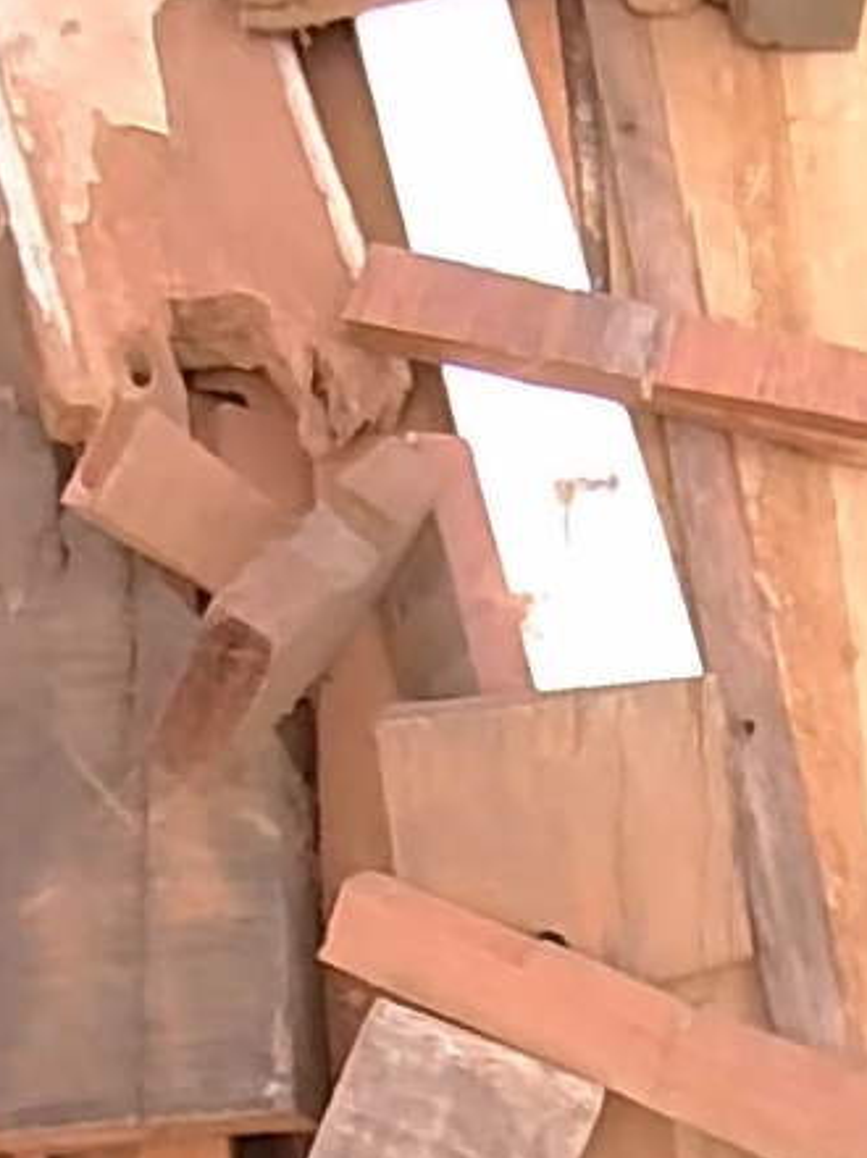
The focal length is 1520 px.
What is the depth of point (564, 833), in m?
0.482
